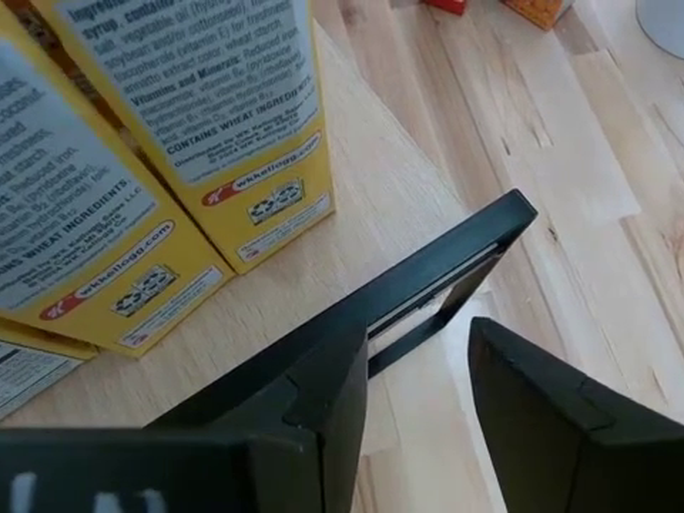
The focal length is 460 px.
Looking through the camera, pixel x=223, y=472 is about 3.5 cm away.
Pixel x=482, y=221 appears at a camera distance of 13.6 cm.
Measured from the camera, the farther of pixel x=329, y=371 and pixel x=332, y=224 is pixel x=332, y=224.
